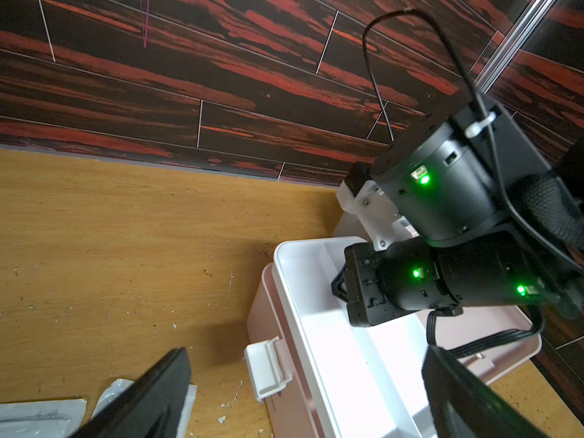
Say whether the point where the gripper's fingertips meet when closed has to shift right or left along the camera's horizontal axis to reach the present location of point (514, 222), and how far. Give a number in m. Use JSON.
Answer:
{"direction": "right", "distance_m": 0.121}

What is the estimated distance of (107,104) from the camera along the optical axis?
0.470 metres

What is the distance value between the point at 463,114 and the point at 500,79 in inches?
30.47

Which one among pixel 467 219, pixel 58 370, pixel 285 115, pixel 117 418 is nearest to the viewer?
pixel 117 418

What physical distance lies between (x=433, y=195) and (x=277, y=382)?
0.217m

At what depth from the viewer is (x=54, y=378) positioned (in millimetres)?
280

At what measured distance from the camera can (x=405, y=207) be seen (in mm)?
155

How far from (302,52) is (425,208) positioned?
0.480 meters

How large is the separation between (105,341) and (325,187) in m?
0.596

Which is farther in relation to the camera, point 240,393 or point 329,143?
point 329,143

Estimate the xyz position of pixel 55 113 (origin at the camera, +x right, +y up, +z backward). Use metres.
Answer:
(-0.421, 0.177, -0.458)

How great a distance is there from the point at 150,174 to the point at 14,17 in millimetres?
266

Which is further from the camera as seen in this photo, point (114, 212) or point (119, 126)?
point (119, 126)

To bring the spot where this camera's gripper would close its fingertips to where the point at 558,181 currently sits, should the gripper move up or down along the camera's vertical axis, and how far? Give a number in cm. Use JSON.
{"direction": "up", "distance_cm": 6.9}

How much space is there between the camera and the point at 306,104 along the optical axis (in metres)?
0.587

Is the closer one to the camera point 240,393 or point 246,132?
point 240,393

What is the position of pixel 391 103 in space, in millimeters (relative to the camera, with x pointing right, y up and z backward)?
(273, 296, -663)

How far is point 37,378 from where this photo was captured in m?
0.276

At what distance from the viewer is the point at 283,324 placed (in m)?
0.274

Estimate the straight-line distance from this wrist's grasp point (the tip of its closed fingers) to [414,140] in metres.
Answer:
0.130

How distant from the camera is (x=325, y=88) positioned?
57.5cm

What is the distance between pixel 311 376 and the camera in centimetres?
22.3

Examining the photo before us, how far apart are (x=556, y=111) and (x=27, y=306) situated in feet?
3.370

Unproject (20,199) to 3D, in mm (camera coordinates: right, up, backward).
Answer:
(-433, 30, -411)

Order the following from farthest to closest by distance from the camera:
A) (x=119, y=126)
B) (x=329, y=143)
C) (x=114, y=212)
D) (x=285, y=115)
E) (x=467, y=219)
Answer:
1. (x=329, y=143)
2. (x=285, y=115)
3. (x=119, y=126)
4. (x=114, y=212)
5. (x=467, y=219)

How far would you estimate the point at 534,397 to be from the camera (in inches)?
18.77

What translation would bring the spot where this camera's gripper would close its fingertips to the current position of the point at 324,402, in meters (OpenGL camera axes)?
(0.025, -0.097, -0.115)
